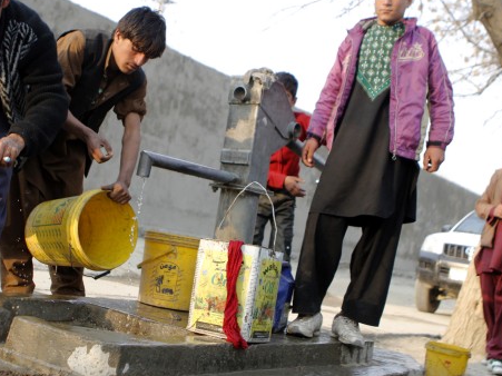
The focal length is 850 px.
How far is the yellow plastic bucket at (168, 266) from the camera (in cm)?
391.2
